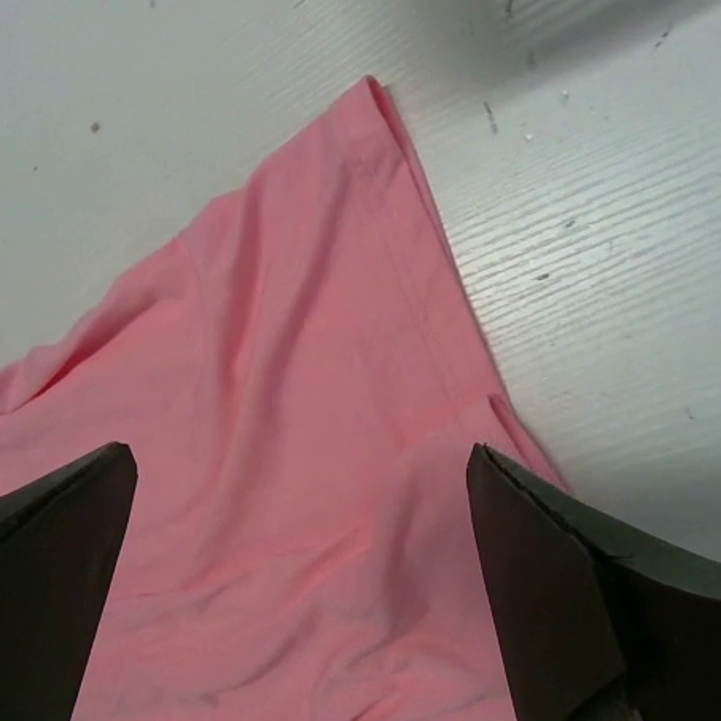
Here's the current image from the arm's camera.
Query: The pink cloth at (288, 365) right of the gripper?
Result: no
